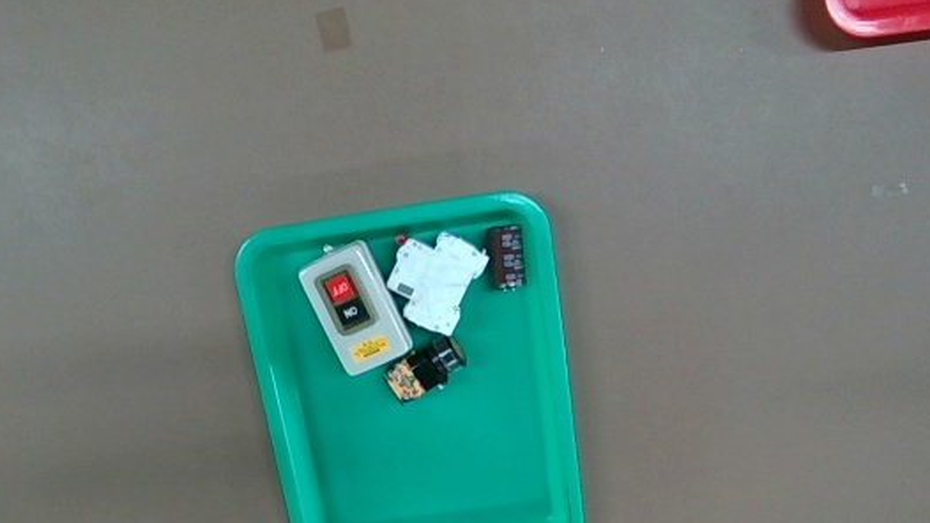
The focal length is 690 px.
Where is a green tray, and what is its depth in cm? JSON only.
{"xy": [457, 479], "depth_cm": 63.7}
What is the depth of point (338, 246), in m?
0.58
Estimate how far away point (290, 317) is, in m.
0.60
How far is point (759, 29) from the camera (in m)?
0.54
